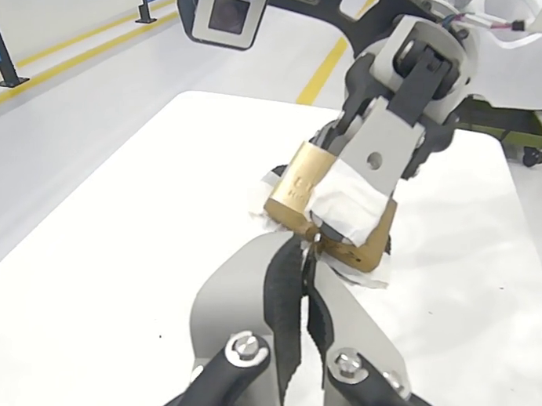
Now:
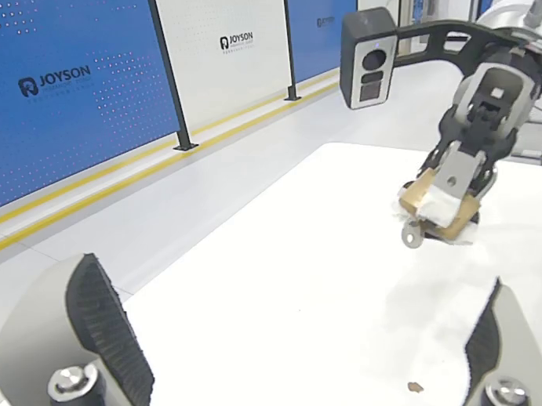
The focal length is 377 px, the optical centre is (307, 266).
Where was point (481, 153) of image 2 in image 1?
moved
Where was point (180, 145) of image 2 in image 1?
[4, 80]
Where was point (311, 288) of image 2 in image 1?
[174, 301]
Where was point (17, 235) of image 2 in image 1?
out of view
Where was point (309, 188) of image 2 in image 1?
[164, 156]
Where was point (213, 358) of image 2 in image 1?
out of view
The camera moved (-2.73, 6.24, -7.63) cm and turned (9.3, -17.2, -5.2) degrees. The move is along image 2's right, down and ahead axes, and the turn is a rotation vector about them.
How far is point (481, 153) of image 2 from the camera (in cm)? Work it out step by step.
Same point in image 1: it moved, so can't triangulate
Depth ≈ 23.2 cm
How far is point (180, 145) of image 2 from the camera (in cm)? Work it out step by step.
Same point in image 1: (4, 80)
Lens distortion: too large to triangulate
Depth ≈ 263.1 cm
